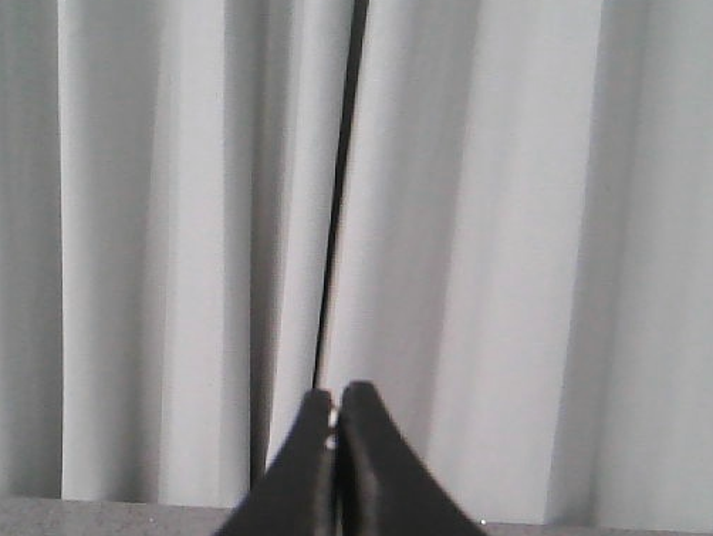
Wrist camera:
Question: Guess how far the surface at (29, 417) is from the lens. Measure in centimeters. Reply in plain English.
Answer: 72 cm, roughly.

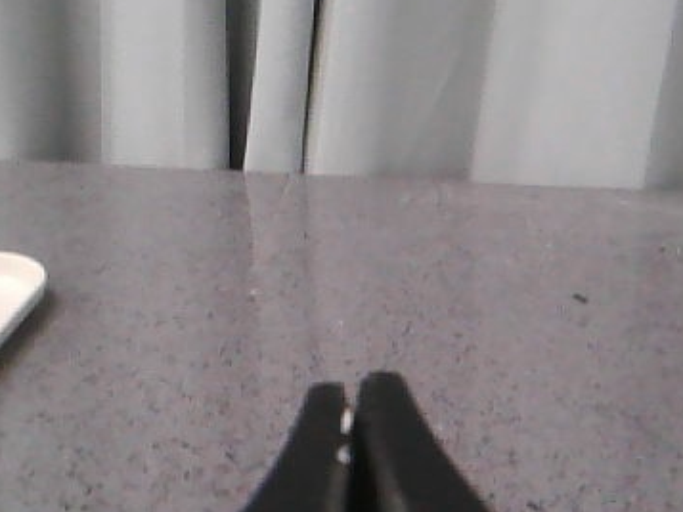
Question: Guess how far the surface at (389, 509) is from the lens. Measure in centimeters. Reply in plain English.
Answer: 8 cm, roughly.

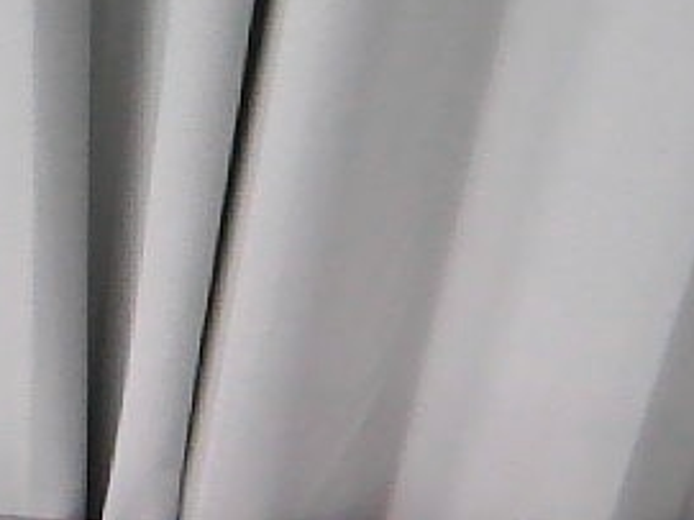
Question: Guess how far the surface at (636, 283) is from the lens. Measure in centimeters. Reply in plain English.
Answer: 63 cm, roughly.

